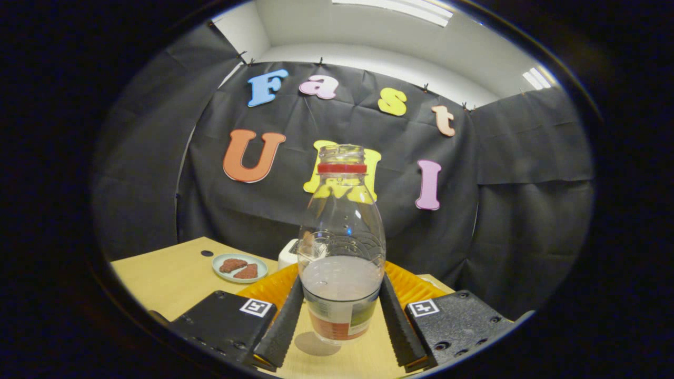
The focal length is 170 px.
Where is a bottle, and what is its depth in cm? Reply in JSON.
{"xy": [343, 241], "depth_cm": 9.5}
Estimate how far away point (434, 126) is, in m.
0.91
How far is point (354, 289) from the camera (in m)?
0.09
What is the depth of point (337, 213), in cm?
9.8
